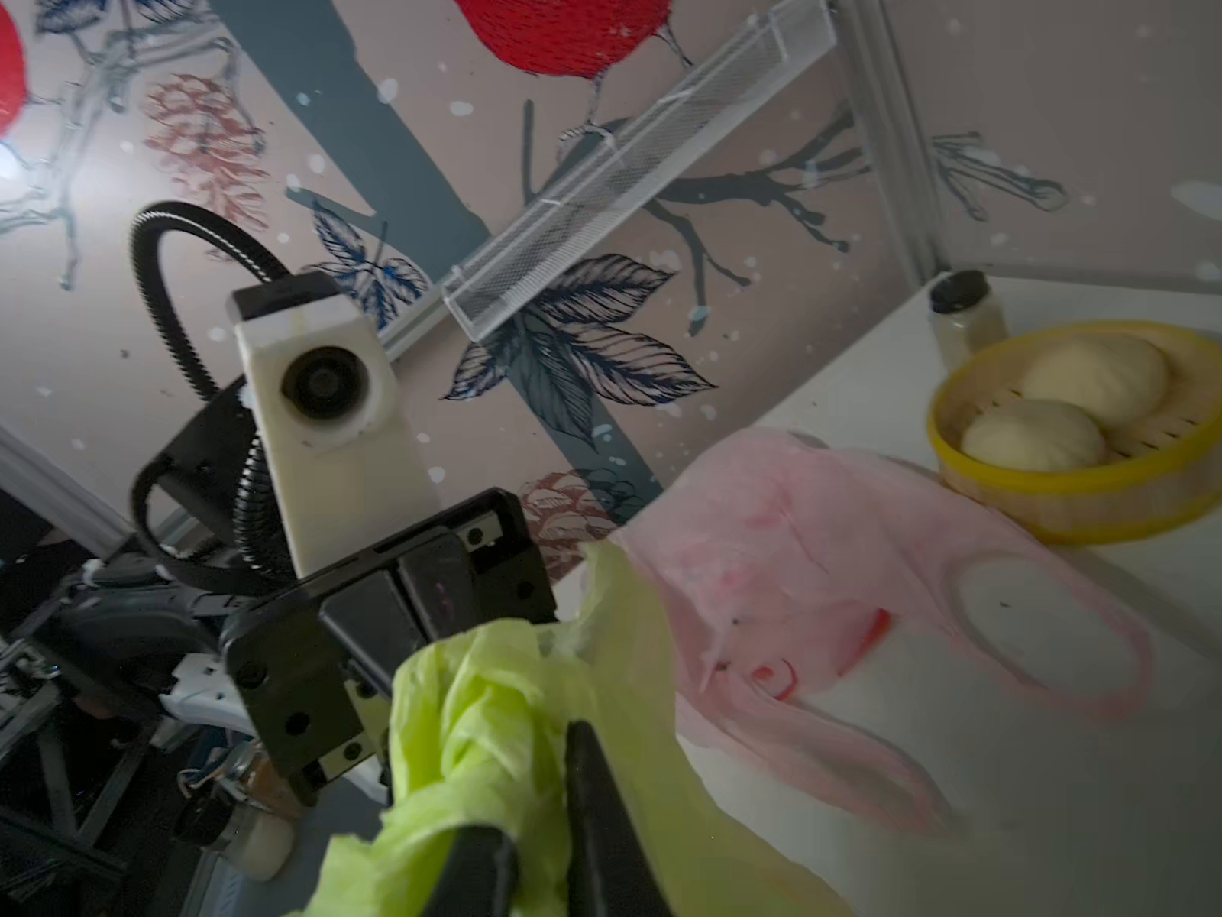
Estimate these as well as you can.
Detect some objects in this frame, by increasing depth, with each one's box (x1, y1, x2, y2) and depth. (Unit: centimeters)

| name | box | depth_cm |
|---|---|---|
| white steamed bun | [1020, 334, 1169, 430] | 36.9 |
| white steamed bun | [961, 399, 1107, 471] | 37.0 |
| pink plastic bag | [616, 428, 1152, 830] | 49.4 |

